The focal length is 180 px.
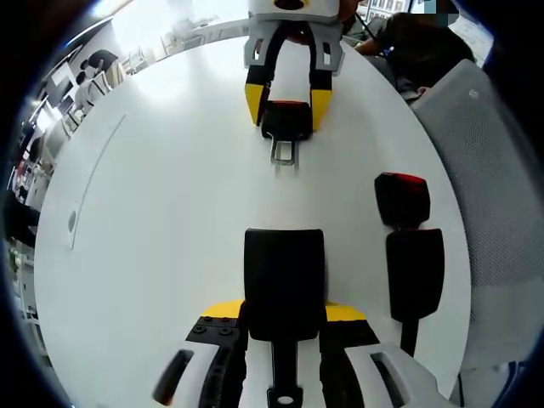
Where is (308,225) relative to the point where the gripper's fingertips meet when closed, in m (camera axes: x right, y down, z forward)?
(0.019, -0.052, 0.029)

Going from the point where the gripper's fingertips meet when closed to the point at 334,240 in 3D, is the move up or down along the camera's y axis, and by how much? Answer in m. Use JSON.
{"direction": "up", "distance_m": 0.039}

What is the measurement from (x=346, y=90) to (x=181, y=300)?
13.38 inches

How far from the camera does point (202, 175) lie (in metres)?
0.162

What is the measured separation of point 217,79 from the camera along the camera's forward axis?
23.4cm

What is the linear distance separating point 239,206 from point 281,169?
52mm

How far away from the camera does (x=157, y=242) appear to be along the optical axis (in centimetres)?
13.9

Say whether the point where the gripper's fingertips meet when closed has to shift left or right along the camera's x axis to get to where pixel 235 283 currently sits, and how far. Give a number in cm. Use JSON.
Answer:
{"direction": "left", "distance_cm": 3.8}

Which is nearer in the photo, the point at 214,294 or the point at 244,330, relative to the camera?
the point at 244,330

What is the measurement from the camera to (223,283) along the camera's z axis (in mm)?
129

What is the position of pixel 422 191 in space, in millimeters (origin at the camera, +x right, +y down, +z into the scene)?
(126, -23, 123)

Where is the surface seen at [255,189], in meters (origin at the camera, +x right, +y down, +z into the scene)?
(-0.023, -0.025, 0.156)

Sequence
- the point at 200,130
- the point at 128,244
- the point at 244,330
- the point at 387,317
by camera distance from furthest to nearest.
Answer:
1. the point at 200,130
2. the point at 128,244
3. the point at 387,317
4. the point at 244,330

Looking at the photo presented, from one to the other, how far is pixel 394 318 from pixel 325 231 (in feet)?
0.319

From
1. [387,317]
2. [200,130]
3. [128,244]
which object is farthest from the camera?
[200,130]

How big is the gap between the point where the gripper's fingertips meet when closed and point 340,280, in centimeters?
4.6

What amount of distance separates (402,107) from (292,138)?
0.232 metres

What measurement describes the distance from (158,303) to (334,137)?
24.4 cm

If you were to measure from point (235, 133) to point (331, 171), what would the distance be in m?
0.111

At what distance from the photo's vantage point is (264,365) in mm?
106

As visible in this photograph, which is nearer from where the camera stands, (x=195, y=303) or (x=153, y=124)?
(x=195, y=303)

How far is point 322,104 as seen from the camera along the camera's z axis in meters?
0.151

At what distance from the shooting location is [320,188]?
0.513ft

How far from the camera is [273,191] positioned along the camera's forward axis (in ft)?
0.509

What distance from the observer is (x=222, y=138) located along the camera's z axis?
17.8 cm

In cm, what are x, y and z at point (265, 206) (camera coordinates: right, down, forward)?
(-1.3, -0.9, 15.1)

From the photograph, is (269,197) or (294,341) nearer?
(294,341)
